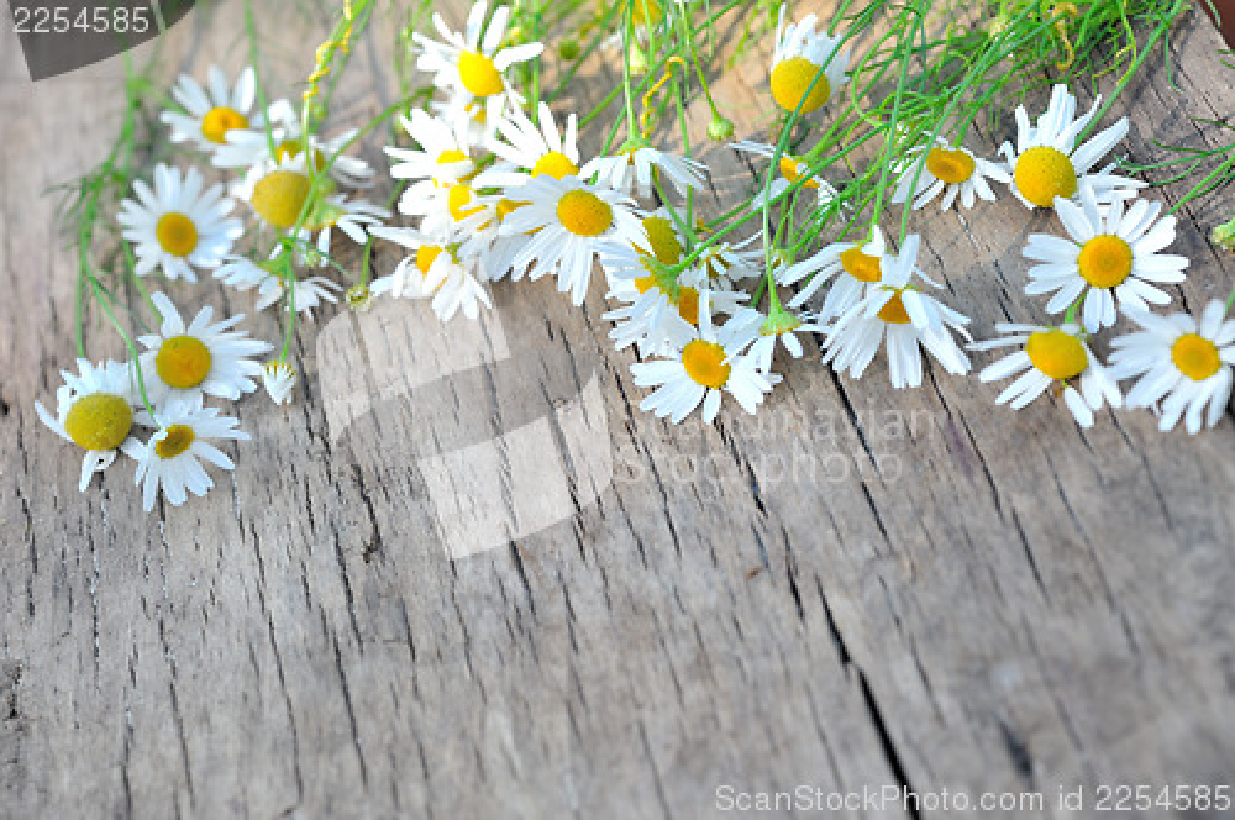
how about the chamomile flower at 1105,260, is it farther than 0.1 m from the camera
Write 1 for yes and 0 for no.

1

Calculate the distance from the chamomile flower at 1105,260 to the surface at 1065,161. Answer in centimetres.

Straight line: 2 cm.

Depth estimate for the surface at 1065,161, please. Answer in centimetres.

Somewhere near 29 cm.

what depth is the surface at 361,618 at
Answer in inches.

11 in.

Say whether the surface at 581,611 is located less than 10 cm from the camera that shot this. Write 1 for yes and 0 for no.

0

